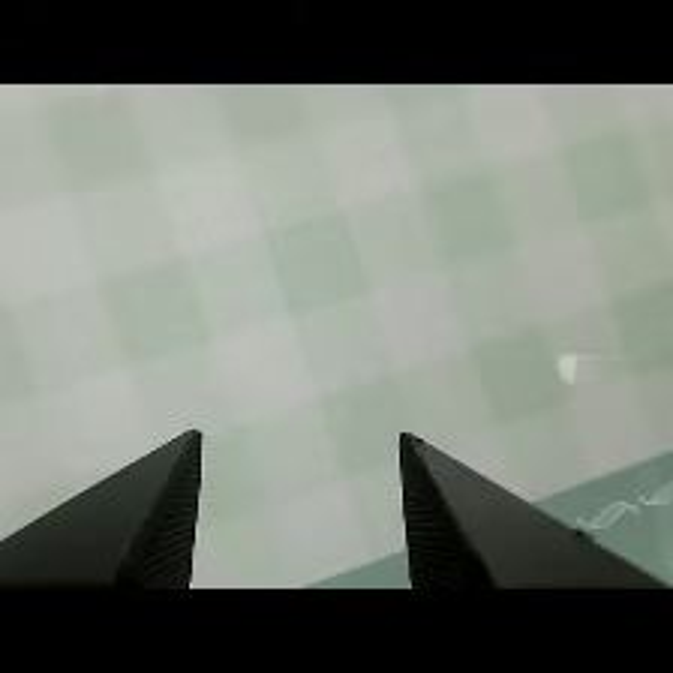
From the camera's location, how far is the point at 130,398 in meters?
0.317

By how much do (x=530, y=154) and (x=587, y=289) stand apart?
72 mm

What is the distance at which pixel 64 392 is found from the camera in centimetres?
31.3

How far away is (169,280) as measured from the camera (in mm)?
322

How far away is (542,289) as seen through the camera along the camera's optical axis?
1.152 feet

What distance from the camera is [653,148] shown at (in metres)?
0.365

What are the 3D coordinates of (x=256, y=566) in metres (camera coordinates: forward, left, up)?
(0.322, 0.025, -0.097)

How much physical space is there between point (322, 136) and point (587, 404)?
181 mm

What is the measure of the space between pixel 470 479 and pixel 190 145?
0.862 feet

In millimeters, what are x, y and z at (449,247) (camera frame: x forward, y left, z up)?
(344, -65, 48)

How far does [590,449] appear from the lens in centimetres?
35.1

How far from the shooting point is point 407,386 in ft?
1.107

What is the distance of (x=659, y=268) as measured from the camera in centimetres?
36.3

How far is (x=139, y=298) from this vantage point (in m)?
0.319

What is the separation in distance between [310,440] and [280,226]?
0.099 metres

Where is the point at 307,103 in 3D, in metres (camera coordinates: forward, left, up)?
(0.335, 0.003, 0.114)

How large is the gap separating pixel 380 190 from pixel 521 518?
10.65 inches

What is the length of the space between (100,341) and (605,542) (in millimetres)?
257
